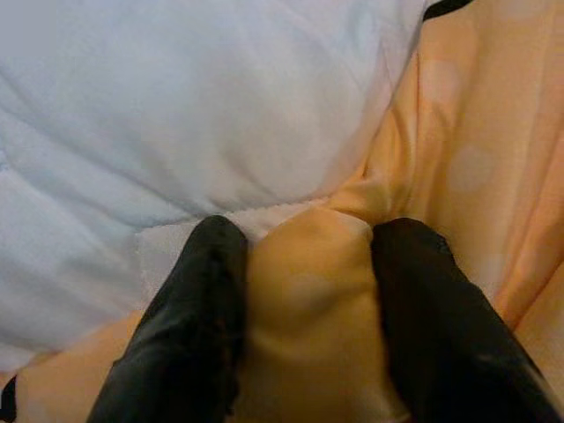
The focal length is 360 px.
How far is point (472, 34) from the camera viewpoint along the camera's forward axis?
0.304 feet

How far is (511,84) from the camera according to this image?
0.286 ft

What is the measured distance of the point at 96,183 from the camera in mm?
94

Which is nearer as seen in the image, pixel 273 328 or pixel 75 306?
pixel 273 328

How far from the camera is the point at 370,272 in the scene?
0.088 m

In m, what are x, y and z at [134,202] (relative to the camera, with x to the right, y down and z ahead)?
(-0.038, -0.002, 0.095)

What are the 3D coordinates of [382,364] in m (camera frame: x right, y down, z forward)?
(0.022, 0.034, 0.077)

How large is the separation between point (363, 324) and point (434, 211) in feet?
0.116

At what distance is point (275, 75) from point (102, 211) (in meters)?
0.058

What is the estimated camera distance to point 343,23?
9.2 centimetres

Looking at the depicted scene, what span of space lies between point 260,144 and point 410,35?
0.051 m

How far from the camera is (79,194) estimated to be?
95 mm

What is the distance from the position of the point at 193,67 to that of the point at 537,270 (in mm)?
95

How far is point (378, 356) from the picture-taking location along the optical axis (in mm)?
78

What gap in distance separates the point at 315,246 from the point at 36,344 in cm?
8.6

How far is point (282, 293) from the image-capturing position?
0.083 meters

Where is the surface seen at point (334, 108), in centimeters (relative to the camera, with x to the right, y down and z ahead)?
(1.5, -2.6, 9.5)

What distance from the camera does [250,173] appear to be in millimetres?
95
